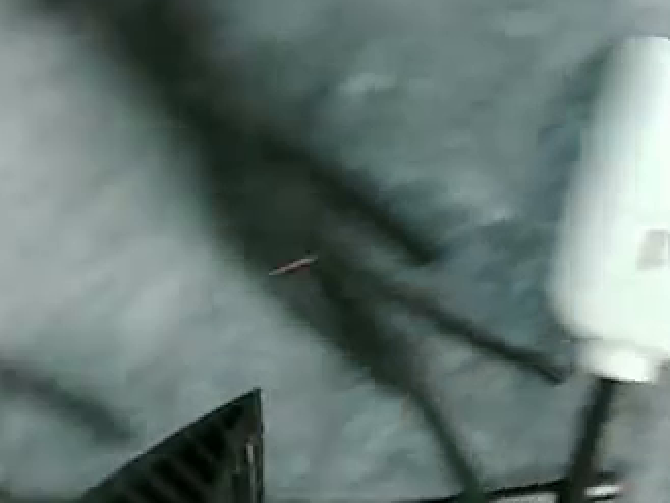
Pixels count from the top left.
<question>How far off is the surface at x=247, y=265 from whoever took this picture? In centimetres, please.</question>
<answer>Its depth is about 17.4 centimetres.</answer>
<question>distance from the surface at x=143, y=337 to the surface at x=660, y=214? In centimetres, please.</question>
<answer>I get 9.7 centimetres.</answer>
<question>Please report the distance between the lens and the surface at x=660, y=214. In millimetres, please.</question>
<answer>The surface at x=660, y=214 sits about 148 millimetres away.</answer>
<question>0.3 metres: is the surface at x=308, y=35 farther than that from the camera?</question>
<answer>No</answer>
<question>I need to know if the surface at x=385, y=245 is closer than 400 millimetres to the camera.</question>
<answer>Yes</answer>
